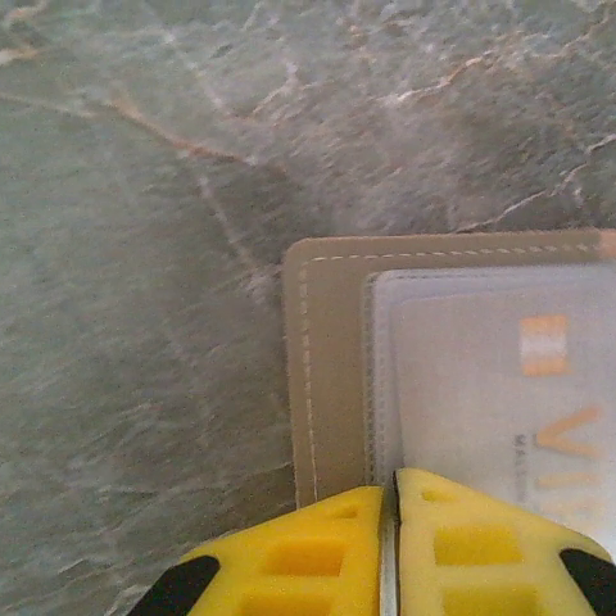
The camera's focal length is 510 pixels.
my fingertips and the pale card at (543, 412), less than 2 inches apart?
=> Yes
